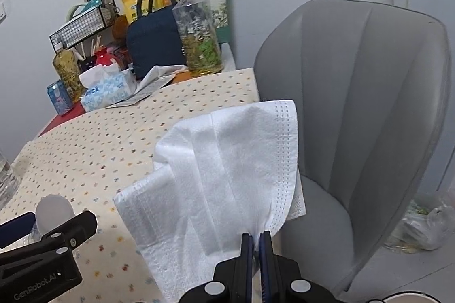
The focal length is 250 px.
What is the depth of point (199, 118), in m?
0.118
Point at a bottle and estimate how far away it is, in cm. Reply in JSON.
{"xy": [192, 13], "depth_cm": 45.4}
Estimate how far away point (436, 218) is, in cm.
70.8
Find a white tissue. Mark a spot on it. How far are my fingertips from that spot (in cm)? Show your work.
Where the fingertips would meet: at (254, 243), depth ≈ 12.9 cm
White tissue: at (224, 179), depth ≈ 12.1 cm
Ahead = object depth − fingertip depth = 12.1 − 12.9 = -0.8 cm
Right of the fingertips ≈ -1.5 cm
Down from the fingertips ≈ -3.4 cm
Straight-line distance = √(ahead² + right² + down²) = √((-0.8)² + (-1.5)² + (-3.4)²) = 3.8 cm
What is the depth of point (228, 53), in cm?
69.7
